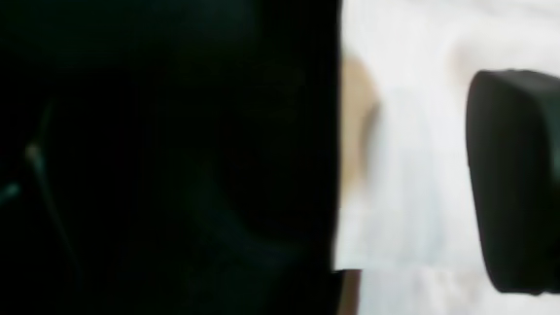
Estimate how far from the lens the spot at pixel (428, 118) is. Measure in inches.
5.6 in

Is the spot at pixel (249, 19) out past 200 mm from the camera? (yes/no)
no

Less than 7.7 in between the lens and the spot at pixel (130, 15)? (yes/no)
yes

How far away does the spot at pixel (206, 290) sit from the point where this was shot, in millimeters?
181 mm

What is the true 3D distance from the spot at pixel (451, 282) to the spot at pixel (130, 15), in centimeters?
12.5 cm

